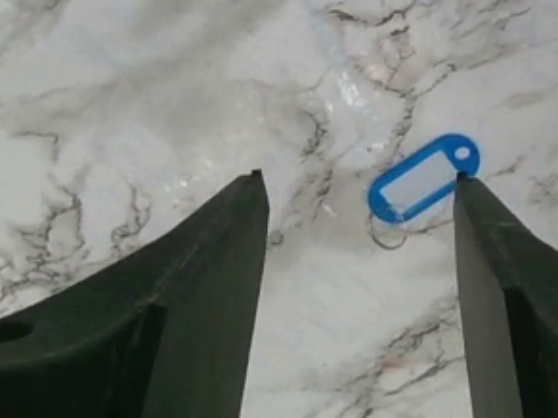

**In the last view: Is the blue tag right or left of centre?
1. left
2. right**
2

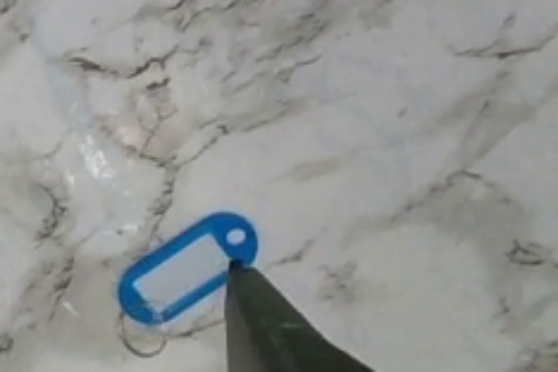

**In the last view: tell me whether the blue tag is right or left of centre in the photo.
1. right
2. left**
2

